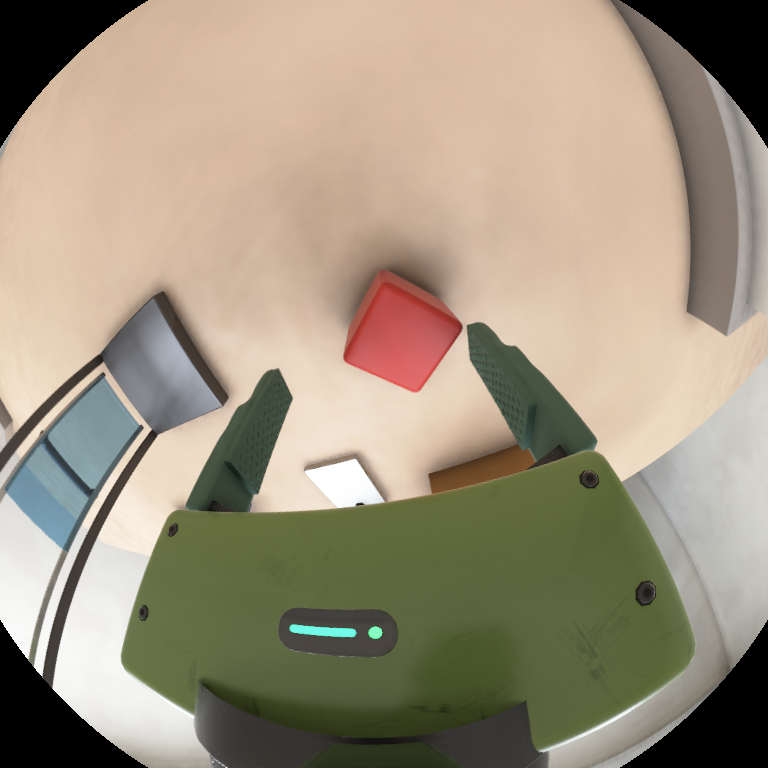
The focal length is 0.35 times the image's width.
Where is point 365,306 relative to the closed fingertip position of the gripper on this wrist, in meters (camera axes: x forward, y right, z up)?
(-0.002, -0.004, 0.031)

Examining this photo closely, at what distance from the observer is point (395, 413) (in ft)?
0.751

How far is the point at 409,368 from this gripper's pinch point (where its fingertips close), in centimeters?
2.0

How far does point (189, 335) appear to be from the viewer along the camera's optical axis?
0.179 metres

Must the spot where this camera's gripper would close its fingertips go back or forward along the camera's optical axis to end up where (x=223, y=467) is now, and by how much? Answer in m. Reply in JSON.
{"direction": "back", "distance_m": 0.060}

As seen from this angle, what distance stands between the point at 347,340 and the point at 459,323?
0.209ft

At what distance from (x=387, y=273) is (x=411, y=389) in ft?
0.227

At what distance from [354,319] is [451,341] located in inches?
2.51

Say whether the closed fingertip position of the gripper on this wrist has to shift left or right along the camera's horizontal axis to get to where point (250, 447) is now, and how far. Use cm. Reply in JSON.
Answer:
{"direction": "left", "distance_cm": 5.0}

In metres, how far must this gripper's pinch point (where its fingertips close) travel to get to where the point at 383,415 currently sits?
0.092

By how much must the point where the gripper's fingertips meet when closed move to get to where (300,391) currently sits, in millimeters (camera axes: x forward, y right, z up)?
(67, -62, -17)

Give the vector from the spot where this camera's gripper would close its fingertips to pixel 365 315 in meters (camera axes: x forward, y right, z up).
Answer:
(-0.013, -0.004, 0.023)

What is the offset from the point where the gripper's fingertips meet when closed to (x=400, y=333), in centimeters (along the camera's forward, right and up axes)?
(-0.9, 1.4, 1.5)

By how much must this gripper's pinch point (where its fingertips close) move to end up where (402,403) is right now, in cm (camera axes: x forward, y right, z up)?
(7.8, 2.1, -2.7)

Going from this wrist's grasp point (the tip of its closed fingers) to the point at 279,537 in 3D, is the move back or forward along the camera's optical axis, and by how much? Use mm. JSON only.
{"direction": "back", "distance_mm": 102}

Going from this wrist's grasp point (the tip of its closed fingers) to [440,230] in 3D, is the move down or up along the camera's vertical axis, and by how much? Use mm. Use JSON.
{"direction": "up", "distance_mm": 86}

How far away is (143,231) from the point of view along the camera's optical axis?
12.7 cm

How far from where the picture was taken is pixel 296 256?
0.156 m

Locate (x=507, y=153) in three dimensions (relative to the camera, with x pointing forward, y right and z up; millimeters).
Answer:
(119, 81, 151)

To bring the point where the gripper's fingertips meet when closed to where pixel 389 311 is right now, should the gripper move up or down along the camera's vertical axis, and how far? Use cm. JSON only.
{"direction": "up", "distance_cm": 2.4}
